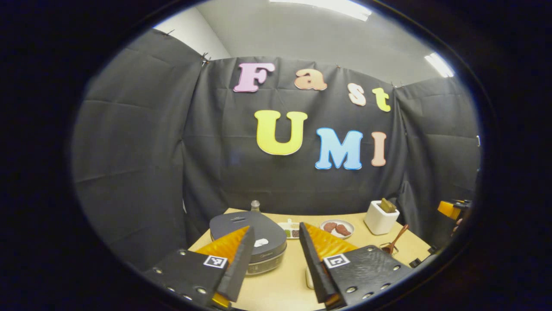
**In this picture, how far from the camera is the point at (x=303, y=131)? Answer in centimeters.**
About 87 centimeters

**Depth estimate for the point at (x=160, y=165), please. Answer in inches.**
About 24 inches

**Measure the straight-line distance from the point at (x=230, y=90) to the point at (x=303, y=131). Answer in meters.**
About 0.63 meters

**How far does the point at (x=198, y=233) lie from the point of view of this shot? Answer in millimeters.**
About 875 millimeters

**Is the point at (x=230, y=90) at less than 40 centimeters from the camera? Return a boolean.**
False

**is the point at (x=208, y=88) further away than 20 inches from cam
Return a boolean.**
True

